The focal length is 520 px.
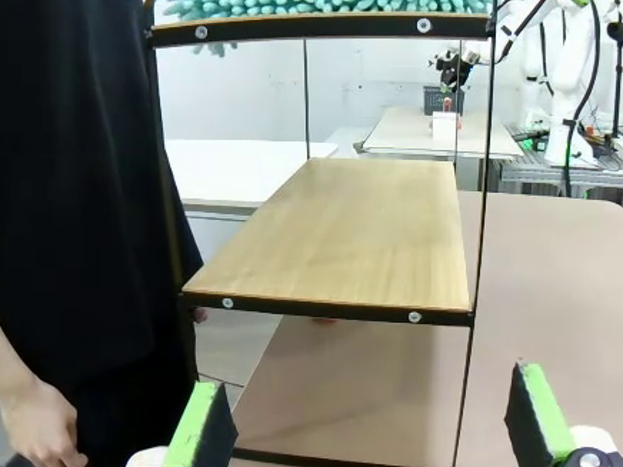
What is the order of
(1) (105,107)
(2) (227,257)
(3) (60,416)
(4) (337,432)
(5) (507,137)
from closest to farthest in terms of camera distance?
1. (2) (227,257)
2. (4) (337,432)
3. (3) (60,416)
4. (1) (105,107)
5. (5) (507,137)

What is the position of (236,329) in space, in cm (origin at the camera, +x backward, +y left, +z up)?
(-216.7, 32.1, -40.7)

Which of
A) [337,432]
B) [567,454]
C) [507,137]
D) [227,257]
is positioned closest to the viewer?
[567,454]

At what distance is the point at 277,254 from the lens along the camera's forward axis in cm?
40.3

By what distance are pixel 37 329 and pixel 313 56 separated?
3.280m

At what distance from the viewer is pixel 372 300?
0.335 meters

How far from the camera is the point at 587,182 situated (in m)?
1.783

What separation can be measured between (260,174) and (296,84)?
2.442 meters

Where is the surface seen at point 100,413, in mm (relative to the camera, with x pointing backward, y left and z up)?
(-530, 240, -203)

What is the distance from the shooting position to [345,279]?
0.362 metres

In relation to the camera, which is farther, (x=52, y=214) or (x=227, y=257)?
(x=52, y=214)

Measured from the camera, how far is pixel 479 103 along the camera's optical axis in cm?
264.2

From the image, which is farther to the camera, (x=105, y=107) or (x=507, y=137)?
(x=507, y=137)

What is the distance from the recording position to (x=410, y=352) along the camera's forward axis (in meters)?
0.546

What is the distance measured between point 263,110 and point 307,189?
3.072 m

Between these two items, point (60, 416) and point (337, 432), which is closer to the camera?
point (337, 432)

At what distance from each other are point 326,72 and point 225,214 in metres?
2.616

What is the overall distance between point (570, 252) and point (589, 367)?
1.050 feet

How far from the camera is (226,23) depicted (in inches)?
10.92

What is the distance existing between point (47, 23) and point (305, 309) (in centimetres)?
36.2

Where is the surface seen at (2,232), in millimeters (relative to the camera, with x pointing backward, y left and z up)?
(-429, 292, 1)

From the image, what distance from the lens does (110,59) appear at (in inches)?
20.78

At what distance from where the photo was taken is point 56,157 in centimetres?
45.6
